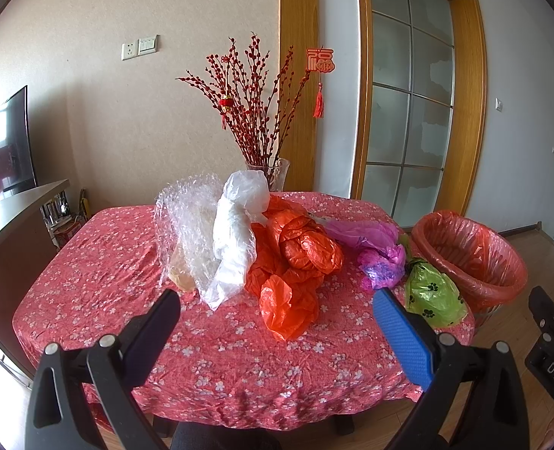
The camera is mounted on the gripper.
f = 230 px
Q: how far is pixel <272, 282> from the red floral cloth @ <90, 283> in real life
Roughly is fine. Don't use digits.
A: twenty-eight centimetres
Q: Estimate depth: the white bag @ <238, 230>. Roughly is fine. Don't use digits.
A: twenty-seven centimetres
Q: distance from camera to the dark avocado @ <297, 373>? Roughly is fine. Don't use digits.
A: no dark avocado visible
